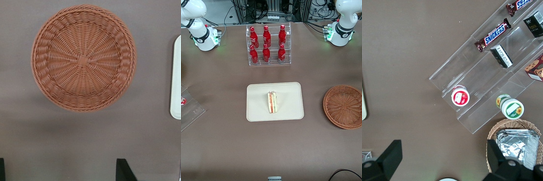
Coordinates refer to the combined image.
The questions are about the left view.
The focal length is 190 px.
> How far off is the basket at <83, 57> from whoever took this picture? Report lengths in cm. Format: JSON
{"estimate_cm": 57.8}
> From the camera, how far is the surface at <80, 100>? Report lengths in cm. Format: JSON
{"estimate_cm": 58.7}
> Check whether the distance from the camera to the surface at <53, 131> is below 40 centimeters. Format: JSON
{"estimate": false}
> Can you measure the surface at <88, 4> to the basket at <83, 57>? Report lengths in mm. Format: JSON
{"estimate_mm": 144}
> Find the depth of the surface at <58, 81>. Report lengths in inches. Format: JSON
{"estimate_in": 23.3}
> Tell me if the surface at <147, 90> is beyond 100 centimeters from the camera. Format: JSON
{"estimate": false}
